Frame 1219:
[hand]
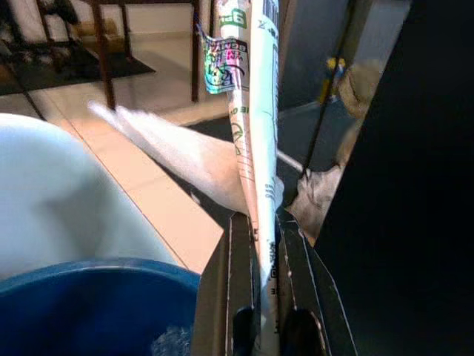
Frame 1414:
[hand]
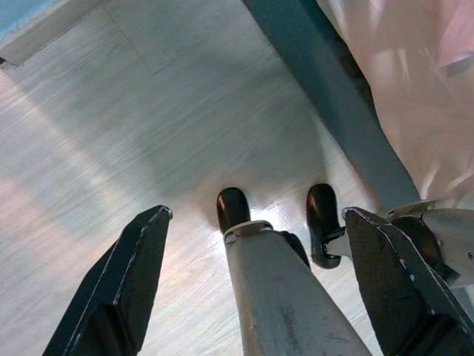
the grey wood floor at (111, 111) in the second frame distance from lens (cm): 65.1
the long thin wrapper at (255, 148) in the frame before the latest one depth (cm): 9.1
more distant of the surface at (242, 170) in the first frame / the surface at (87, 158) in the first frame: surface at (87, 158) in the first frame
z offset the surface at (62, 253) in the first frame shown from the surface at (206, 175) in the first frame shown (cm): 20.0
